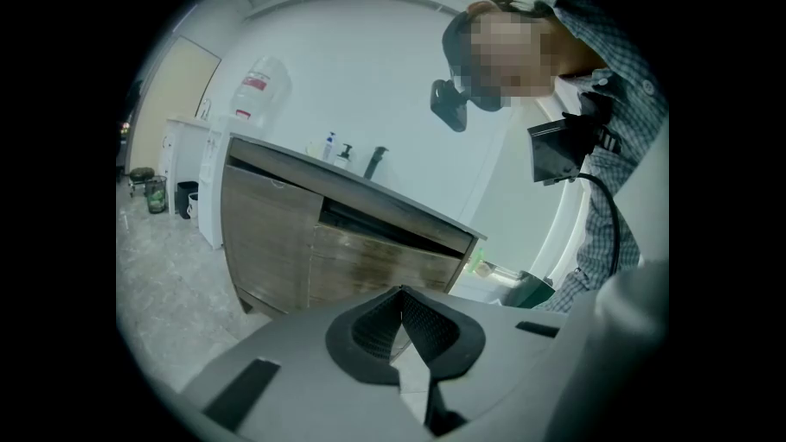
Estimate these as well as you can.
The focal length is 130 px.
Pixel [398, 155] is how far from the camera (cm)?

68.7 cm

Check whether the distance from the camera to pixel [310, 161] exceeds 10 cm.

Yes

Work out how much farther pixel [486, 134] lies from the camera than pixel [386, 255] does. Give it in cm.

40.9 cm

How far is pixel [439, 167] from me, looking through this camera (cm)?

72.1 cm

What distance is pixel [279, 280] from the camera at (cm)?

30.1 cm

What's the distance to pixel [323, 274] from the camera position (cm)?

26.3 cm

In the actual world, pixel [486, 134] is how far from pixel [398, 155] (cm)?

64.2 cm

